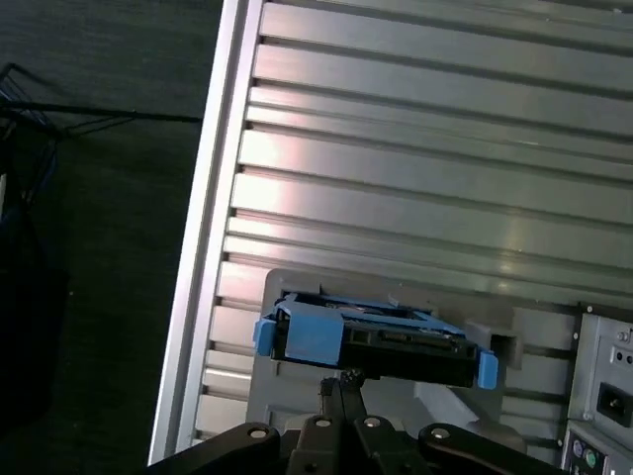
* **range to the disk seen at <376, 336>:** 19.2 cm.
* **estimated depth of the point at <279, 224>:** 34.8 cm.
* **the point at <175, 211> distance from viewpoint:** 116.9 cm.
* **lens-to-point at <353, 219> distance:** 34.7 cm.
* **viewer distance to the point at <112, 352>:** 115.9 cm.
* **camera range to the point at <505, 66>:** 34.8 cm.
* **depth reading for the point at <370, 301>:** 33.4 cm.
